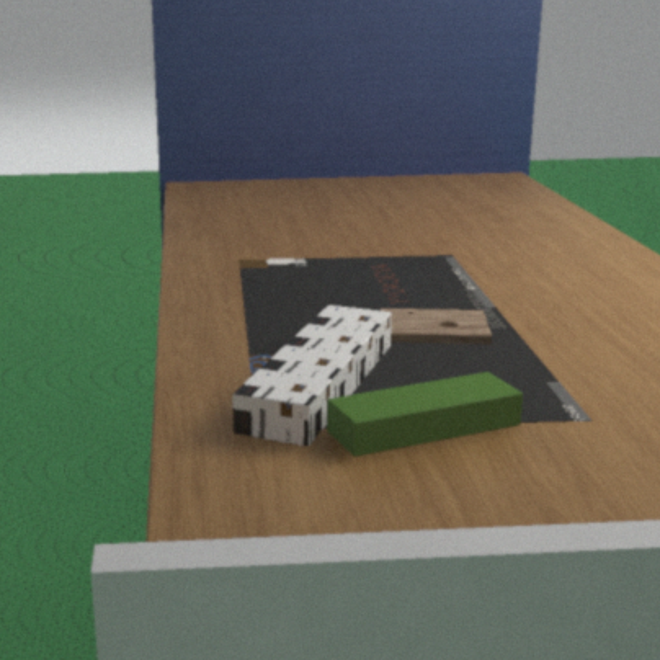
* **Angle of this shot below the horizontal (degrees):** 20°
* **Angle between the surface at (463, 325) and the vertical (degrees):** 88°
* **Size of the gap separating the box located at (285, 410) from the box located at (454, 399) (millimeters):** 4 millimetres
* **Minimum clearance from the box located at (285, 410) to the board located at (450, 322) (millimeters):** 9 millimetres
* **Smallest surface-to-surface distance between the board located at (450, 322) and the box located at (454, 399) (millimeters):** 129 millimetres
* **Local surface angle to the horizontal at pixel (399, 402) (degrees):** 0°
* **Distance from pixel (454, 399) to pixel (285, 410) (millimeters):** 120 millimetres
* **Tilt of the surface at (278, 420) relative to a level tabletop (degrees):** 90°
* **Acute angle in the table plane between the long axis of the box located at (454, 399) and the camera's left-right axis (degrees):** 25°
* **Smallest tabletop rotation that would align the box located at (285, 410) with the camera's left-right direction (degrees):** 72°
